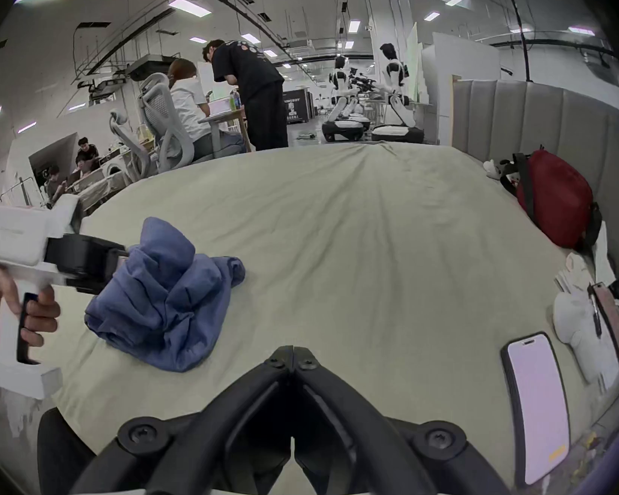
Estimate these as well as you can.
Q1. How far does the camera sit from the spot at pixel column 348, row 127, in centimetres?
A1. approximately 322.7 cm

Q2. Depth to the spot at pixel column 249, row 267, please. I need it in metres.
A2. approximately 0.285 m

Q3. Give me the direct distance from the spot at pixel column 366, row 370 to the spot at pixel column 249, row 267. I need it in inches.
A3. approximately 7.8 in

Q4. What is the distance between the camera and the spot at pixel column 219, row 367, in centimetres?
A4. approximately 17.1 cm

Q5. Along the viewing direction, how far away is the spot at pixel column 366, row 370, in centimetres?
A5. approximately 16.2 cm

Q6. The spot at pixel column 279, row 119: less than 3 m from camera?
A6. yep

